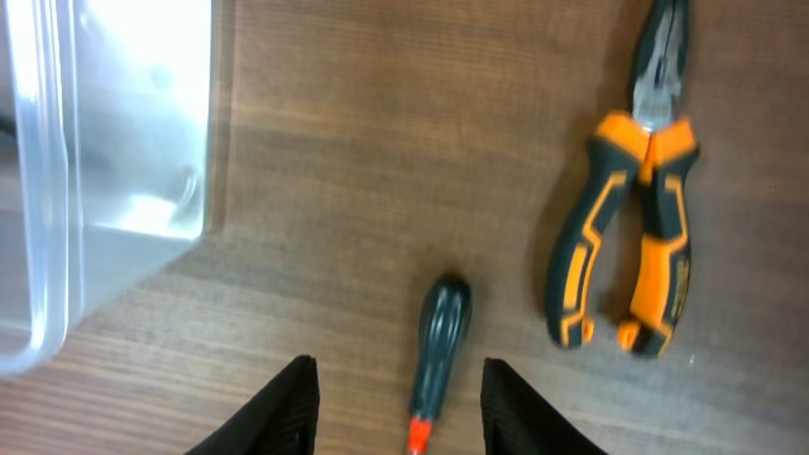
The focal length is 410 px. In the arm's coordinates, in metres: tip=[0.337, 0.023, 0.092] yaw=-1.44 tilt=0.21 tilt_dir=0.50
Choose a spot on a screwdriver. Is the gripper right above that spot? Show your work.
Screwdriver: at (448, 302)
Where the gripper would land: (418, 247)
Offset right in the image ≈ 0.014 m
Offset up in the image ≈ -0.019 m
Image right, in the arm's axes = (cos(yaw), sin(yaw)) = (cos(-1.44), sin(-1.44)) = (0.130, -0.991)
Image up, in the arm's axes = (-sin(yaw), cos(yaw)) = (0.991, 0.130)
Move = offset right * image right + offset up * image up = 0.014 * (0.130, -0.991) + (-0.019) * (0.991, 0.130) = (-0.017, -0.016) m
Goal = tip + move = (0.337, 0.023) + (-0.017, -0.016) = (0.320, 0.007) m
Length of the move = sqrt((-0.017)^2 + (-0.016)^2) = 0.023 m
Lined up (within 0.02 m)? 0.023 >= 0.02, so no
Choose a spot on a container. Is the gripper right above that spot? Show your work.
Container: at (105, 62)
Where the gripper would land: (418, 247)
Offset right in the image ≈ -0.151 m
Offset up in the image ≈ 0.086 m
Image right, in the arm's axes = (cos(yaw), sin(yaw)) = (cos(-1.44), sin(-1.44)) = (0.130, -0.991)
Image up, in the arm's axes = (-sin(yaw), cos(yaw)) = (0.991, 0.130)
Move = offset right * image right + offset up * image up = -0.151 * (0.130, -0.991) + 0.086 * (0.991, 0.130) = (0.066, 0.161) m
Goal = tip + move = (0.337, 0.023) + (0.066, 0.161) = (0.403, 0.184) m
Length of the move = sqrt(0.066^2 + 0.161^2) = 0.174 m
Lined up (within 0.02 m)? 0.174 >= 0.02, so no
